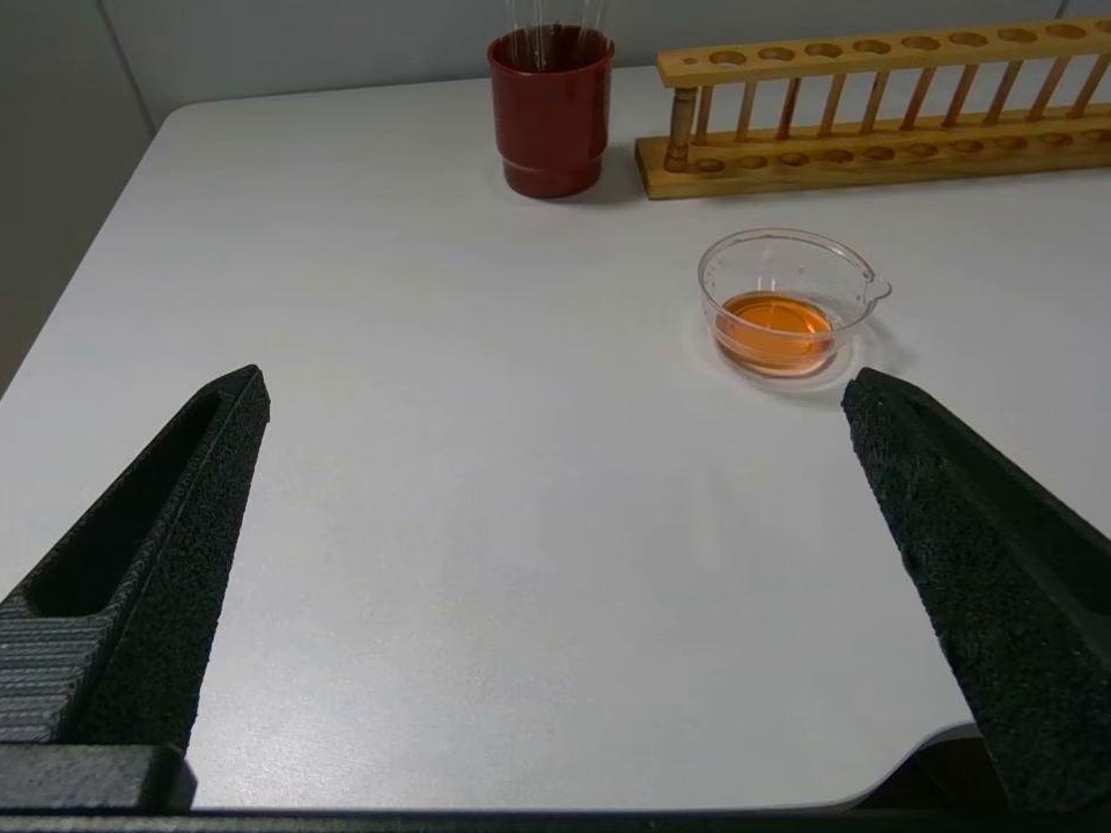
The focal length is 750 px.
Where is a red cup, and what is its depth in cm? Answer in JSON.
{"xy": [552, 102], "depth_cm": 46.6}
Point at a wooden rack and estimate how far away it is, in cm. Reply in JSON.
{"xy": [1082, 134], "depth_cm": 49.5}
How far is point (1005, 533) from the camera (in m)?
0.084
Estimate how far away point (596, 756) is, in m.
0.264
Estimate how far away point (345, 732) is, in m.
0.276
